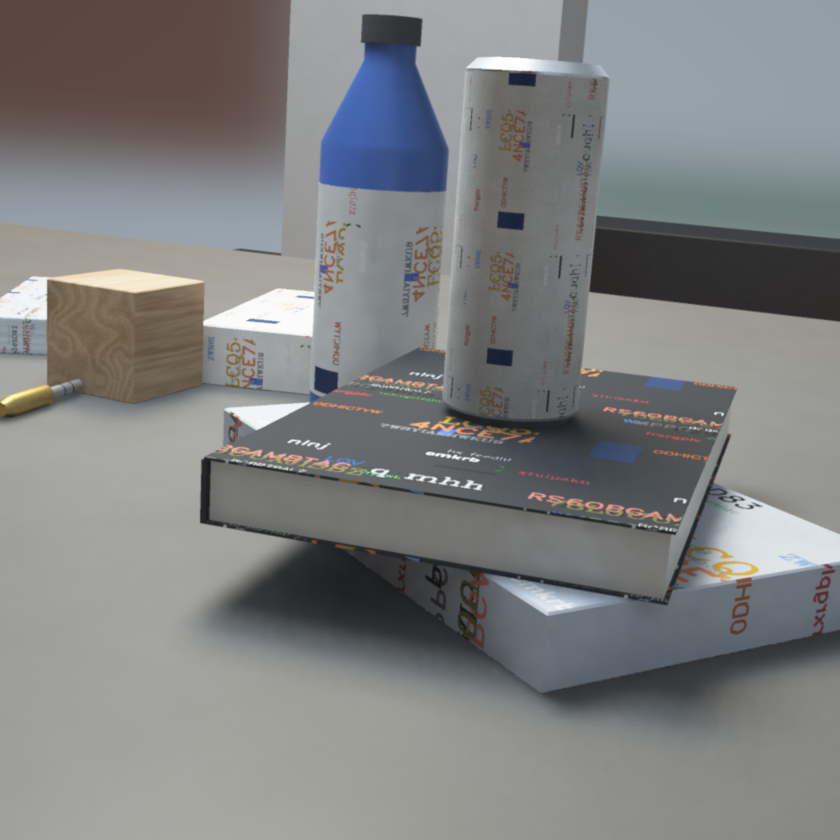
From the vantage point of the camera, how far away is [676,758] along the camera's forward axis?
34.2cm

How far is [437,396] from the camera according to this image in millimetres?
525

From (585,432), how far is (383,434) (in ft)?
0.260

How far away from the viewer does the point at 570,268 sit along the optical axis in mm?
467

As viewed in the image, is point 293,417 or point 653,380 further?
point 653,380

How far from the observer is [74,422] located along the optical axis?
0.635 metres

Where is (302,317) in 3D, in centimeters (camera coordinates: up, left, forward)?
(6.2, 7.1, 77.1)

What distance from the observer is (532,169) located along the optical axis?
0.453m

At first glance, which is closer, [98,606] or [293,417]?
[98,606]

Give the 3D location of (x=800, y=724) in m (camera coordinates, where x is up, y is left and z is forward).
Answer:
(-0.087, -0.109, 0.366)

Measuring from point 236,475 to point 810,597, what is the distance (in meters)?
0.194

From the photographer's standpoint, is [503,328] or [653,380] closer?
[503,328]

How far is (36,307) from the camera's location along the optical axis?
810mm

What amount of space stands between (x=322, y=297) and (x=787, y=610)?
31.2 centimetres

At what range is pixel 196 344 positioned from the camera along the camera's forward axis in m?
0.719

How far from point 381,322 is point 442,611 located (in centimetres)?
24.6

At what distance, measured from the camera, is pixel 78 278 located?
0.696 meters

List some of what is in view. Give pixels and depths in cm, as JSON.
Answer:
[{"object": "block", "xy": [125, 333], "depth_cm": 67.2}, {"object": "book", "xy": [486, 480], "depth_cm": 41.1}]
